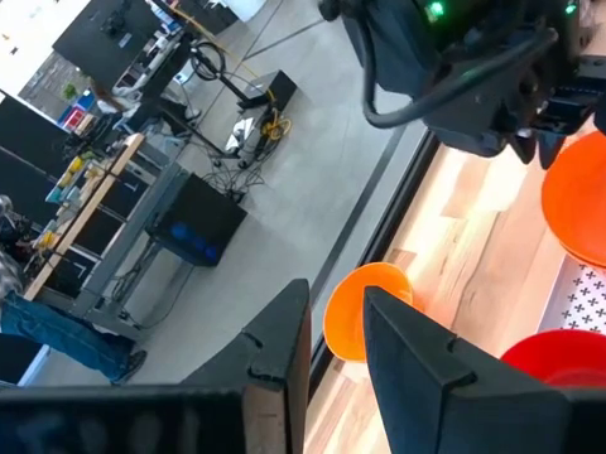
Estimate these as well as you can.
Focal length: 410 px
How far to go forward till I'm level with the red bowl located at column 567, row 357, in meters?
Roughly 0.167 m

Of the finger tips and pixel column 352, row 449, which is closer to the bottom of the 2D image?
Pixel column 352, row 449

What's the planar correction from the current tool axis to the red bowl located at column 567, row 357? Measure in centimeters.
Right 19.7 cm / down 14.5 cm

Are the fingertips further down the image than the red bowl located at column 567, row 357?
No

